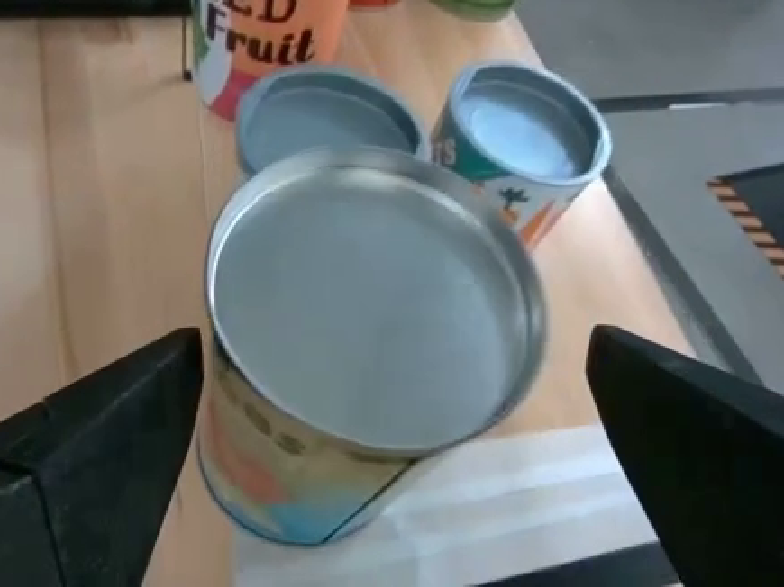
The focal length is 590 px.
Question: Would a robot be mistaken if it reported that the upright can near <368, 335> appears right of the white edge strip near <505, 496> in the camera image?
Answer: Yes.

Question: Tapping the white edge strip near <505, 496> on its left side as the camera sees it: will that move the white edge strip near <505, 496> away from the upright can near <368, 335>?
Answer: Yes.

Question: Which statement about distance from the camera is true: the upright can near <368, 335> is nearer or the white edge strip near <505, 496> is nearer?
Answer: The upright can is nearer.

